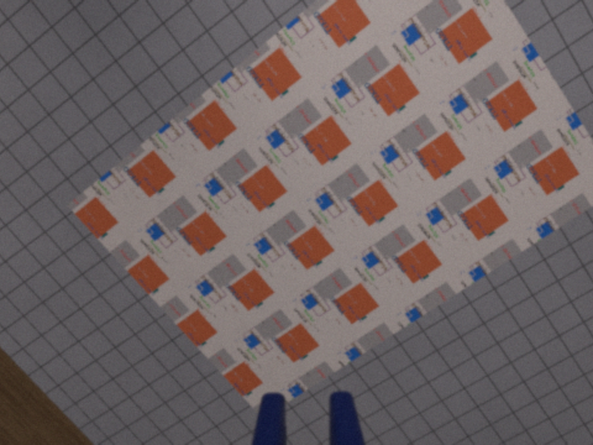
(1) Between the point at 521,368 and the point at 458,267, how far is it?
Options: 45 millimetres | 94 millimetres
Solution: 94 millimetres
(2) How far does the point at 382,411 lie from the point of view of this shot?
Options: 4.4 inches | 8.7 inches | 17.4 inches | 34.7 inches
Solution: 17.4 inches
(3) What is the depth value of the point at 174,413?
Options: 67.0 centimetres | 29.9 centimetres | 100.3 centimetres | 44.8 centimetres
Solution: 44.8 centimetres
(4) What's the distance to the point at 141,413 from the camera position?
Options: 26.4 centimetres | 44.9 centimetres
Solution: 44.9 centimetres
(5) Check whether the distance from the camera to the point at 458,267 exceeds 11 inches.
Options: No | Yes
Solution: Yes
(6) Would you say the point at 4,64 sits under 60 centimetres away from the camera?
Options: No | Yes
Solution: Yes
